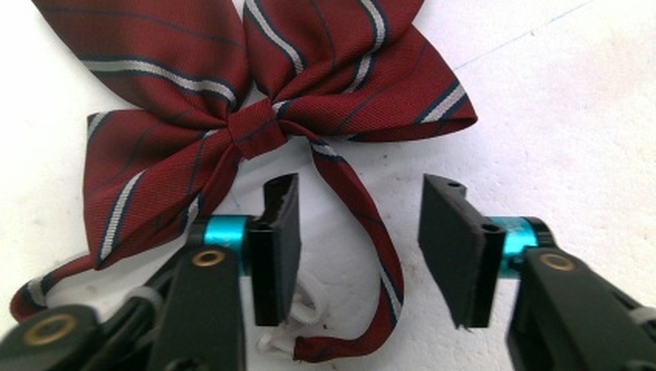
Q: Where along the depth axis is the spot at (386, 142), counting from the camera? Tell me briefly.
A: About 122 mm.
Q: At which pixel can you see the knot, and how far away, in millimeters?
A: (259, 130), 113 mm
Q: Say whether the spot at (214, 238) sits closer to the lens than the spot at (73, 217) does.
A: yep
